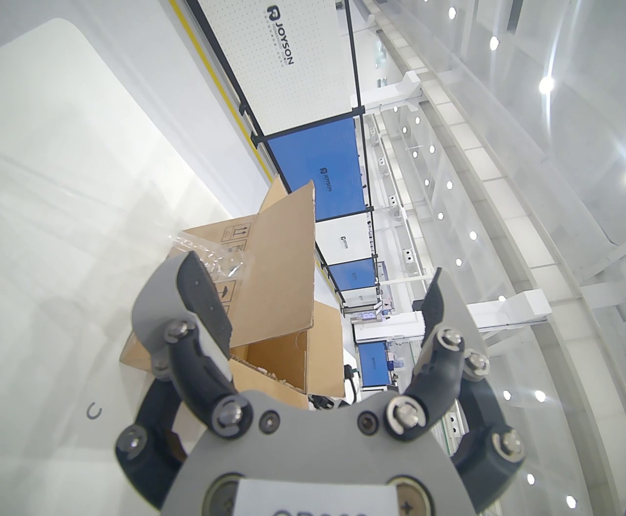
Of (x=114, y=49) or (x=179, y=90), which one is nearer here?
(x=114, y=49)

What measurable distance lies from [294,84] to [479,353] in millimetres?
2492

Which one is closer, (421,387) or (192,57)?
(421,387)

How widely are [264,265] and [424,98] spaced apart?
749.2 cm

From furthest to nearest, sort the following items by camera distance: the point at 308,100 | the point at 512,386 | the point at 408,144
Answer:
1. the point at 408,144
2. the point at 512,386
3. the point at 308,100

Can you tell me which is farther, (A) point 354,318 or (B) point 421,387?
(A) point 354,318

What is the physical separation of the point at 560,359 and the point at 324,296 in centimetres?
454.4

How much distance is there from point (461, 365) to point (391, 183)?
24.965 ft

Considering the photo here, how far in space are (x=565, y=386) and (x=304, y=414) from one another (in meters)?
6.35

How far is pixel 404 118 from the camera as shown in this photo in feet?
23.64

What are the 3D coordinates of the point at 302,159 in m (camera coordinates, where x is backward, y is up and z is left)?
(-2.642, 1.125, 0.175)

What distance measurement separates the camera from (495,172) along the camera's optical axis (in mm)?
4887

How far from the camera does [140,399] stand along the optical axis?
304 mm

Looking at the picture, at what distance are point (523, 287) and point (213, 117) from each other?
594.0cm

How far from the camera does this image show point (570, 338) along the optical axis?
3.76 metres

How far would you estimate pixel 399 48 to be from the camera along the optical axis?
634.3 cm

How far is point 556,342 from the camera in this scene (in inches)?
157.47

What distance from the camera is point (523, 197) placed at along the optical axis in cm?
451.9

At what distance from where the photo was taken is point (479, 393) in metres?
0.07

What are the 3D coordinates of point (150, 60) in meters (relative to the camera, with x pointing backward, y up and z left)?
(-1.194, 1.090, 0.929)

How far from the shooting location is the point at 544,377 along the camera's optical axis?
4174mm

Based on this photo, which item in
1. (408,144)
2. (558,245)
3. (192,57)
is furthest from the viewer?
(408,144)

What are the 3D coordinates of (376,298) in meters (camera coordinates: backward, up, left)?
(-5.718, -0.982, -1.430)
